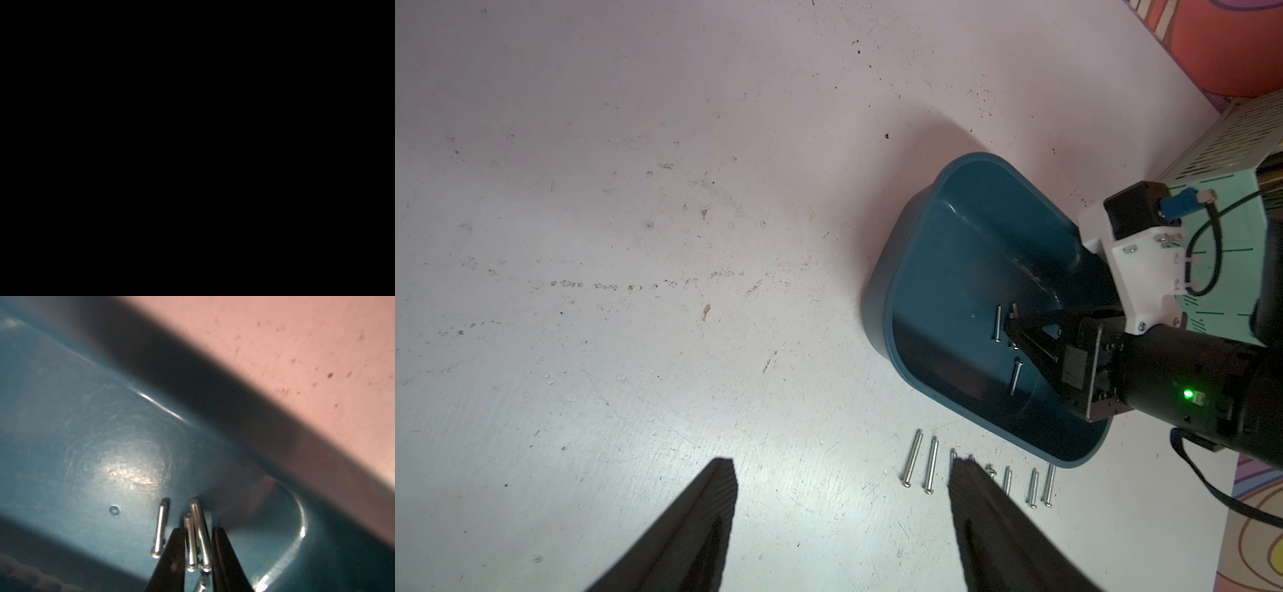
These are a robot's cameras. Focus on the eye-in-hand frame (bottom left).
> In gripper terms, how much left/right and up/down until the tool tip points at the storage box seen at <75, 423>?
Left: 65 millimetres, up: 59 millimetres
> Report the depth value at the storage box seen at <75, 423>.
83 millimetres
